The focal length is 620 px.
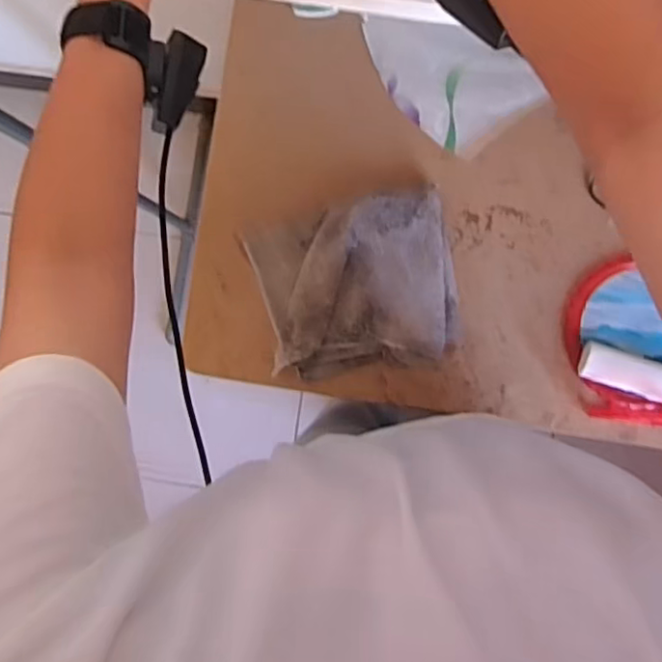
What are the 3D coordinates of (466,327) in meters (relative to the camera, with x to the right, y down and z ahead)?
(0.161, -0.004, 0.736)

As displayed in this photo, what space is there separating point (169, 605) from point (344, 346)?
19.34 inches

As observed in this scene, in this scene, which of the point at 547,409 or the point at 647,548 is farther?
the point at 547,409

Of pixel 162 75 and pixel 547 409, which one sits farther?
pixel 547 409

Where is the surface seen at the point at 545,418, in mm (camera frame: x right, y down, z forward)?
(252, 103, 730)

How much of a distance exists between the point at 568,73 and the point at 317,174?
16.54 inches

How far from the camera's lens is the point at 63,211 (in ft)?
1.217

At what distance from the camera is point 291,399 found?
29.55 inches

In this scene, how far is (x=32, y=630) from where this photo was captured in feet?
0.698

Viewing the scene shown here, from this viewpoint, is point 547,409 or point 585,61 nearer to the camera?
point 585,61

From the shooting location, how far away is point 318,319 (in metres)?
0.702

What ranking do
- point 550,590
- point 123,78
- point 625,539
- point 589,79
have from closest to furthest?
point 550,590 → point 625,539 → point 589,79 → point 123,78

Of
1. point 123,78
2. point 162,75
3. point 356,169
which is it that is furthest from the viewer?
point 356,169

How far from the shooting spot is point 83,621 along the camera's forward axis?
220mm

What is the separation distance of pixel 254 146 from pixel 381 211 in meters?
0.165

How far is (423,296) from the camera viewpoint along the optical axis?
0.694 m

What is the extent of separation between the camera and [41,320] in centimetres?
34.0

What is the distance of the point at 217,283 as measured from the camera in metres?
0.736

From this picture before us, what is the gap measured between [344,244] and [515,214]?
207mm

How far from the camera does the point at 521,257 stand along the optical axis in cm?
72.8

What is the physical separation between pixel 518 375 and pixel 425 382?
0.367ft

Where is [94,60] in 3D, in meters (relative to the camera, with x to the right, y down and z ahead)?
(-0.154, -0.175, 0.402)

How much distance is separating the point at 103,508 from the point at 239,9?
25.49 inches
